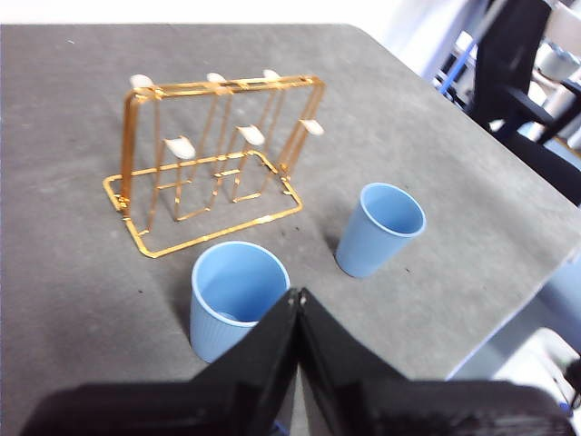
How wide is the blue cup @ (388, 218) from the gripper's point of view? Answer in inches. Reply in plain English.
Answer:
The blue cup @ (388, 218) is approximately 2.7 inches in width.
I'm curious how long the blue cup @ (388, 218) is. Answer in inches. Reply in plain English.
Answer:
The estimated length of the blue cup @ (388, 218) is 4.8 inches.
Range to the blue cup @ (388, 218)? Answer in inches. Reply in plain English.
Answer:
The z-distance from the camera to the blue cup @ (388, 218) is 19.9 inches.
